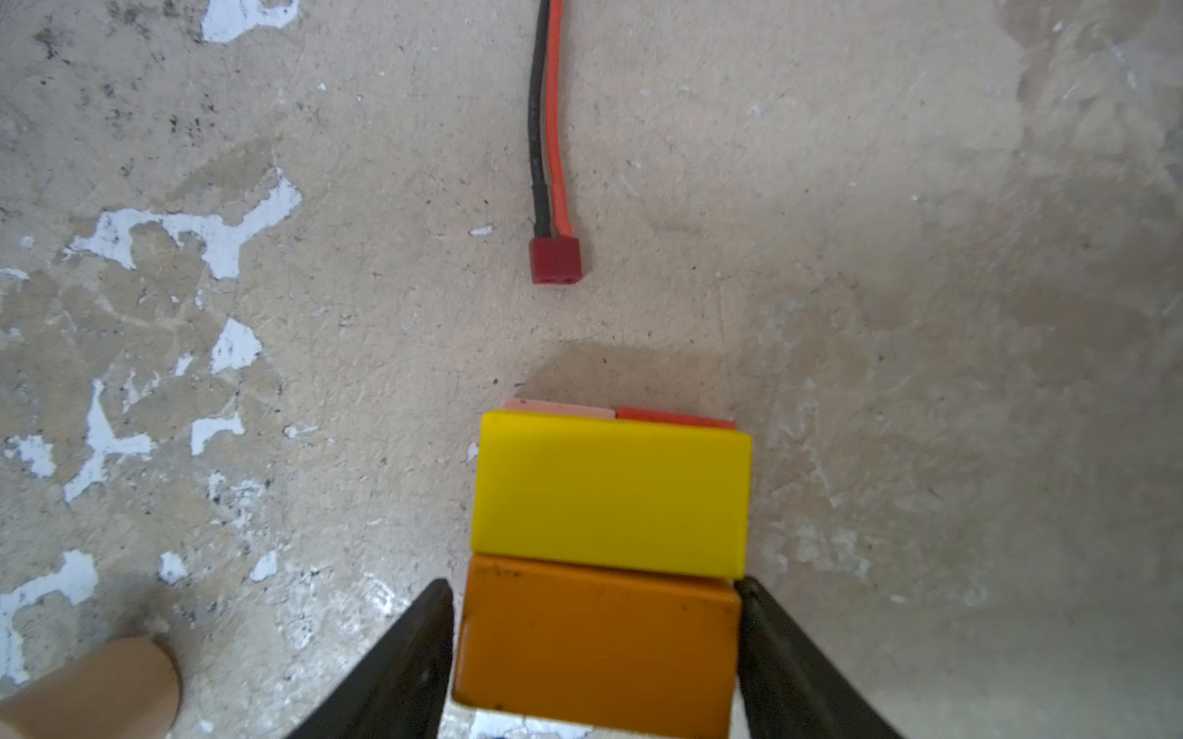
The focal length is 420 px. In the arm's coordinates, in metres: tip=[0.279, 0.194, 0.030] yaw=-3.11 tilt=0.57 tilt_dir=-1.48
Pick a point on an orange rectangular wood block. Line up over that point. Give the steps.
Orange rectangular wood block: pixel (595, 645)
Where the gripper would land: (585, 605)
Gap right in the picture ~ 0.002 m
Gap up in the picture ~ -0.003 m
Picture right, in the arm's axes = (cos(yaw), sin(yaw)) = (cos(-3.11), sin(-3.11)) = (-1.000, -0.032)
Picture up, in the arm's axes = (-sin(yaw), cos(yaw)) = (0.032, -1.000)
Move = gap right * picture right + gap up * picture up = 0.002 * (-1.000, -0.032) + (-0.003) * (0.032, -1.000) = (-0.002, 0.003) m
Target = tip + move = (0.279, 0.194) + (-0.002, 0.003) = (0.277, 0.197) m
Length of the move = sqrt((-0.002)**2 + 0.003**2) = 0.004 m
Lined up to begin with (within 0.02 m)? 0.004 < 0.02, so yes
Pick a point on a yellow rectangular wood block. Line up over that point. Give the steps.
Yellow rectangular wood block: pixel (612, 493)
Where the gripper would land: (585, 605)
Gap right in the picture ~ 0.006 m
Gap up in the picture ~ 0.025 m
Picture right, in the arm's axes = (cos(yaw), sin(yaw)) = (cos(-3.11), sin(-3.11)) = (-1.000, -0.032)
Picture up, in the arm's axes = (-sin(yaw), cos(yaw)) = (0.032, -1.000)
Move = gap right * picture right + gap up * picture up = 0.006 * (-1.000, -0.032) + 0.025 * (0.032, -1.000) = (-0.005, -0.025) m
Target = tip + move = (0.279, 0.194) + (-0.005, -0.025) = (0.274, 0.169) m
Length of the move = sqrt((-0.005)**2 + (-0.025)**2) = 0.025 m
Lined up to begin with (within 0.02 m)? 0.025 >= 0.02, so no
